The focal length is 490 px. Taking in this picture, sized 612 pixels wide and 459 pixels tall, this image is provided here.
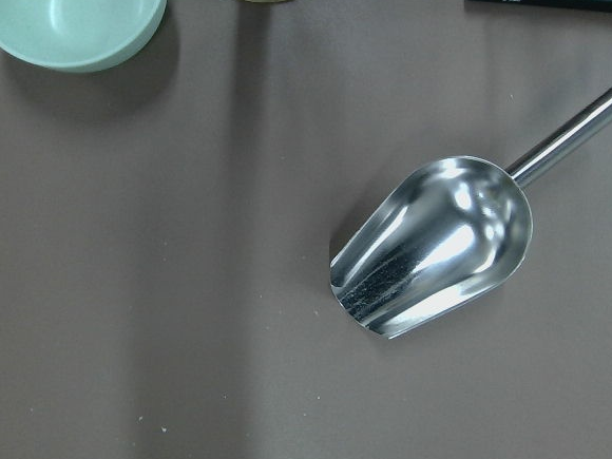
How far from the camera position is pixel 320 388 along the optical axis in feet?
1.22

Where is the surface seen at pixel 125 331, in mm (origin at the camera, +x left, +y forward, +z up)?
(137, 369, -77)

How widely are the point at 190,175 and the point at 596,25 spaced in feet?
1.11

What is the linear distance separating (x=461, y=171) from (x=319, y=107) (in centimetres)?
11.8

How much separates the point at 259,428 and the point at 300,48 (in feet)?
0.96

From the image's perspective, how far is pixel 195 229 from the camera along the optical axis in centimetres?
37.2

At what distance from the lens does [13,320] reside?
1.209 feet

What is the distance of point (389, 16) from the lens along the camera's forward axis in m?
0.38

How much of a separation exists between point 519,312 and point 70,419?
34.9 centimetres

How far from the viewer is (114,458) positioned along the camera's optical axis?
367 millimetres

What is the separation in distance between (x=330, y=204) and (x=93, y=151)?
0.611ft

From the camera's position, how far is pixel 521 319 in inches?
14.70

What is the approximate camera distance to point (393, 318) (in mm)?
356

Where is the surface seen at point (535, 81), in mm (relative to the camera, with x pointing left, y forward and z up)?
(-179, 378, 115)

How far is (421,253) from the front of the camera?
1.160 ft

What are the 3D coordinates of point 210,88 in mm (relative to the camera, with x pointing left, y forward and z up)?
(74, 375, 109)

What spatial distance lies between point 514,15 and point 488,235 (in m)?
0.18

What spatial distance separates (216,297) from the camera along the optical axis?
371mm
